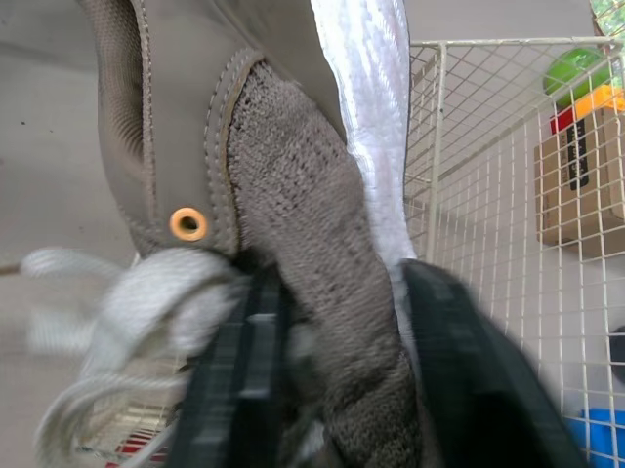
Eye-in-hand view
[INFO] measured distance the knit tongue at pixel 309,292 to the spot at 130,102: 63 mm
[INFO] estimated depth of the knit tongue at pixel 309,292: 81 mm
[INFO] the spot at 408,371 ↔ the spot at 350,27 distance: 87 mm
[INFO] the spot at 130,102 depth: 92 mm
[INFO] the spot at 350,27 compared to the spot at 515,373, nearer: the spot at 515,373
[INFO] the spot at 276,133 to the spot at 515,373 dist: 65 mm
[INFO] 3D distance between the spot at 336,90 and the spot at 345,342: 61 mm
